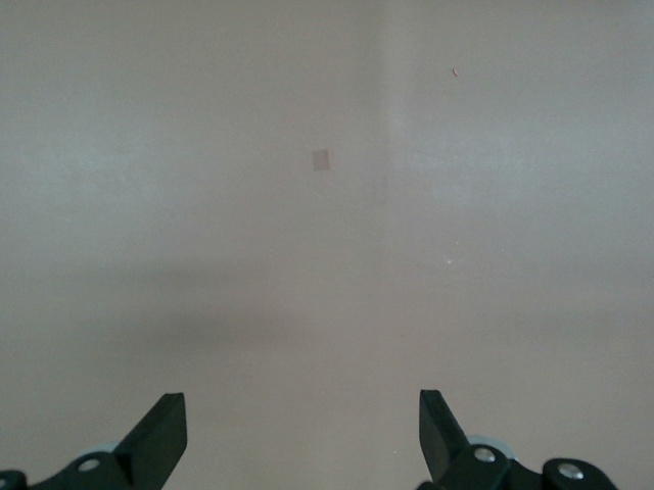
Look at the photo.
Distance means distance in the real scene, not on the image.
**How far is the point at (629, 187) from the point at (87, 285)? Don't use digits.**
Eighty-three centimetres

**Need depth of the point at (218, 34) from the camera. Don't use digits.**
Fifty-six centimetres

**How far away does the point at (523, 330) sit from the point where this was shot? Don't use digits.**
Sixty-one centimetres

**Camera distance of the point at (203, 452)? Don't use digits.**
Sixty-three centimetres

**Estimate the camera's range to the point at (124, 156). Don't use digits.**
Fifty-eight centimetres

**What's the distance to the point at (58, 325) from the camera position? Don't use digits.**
Sixty-one centimetres

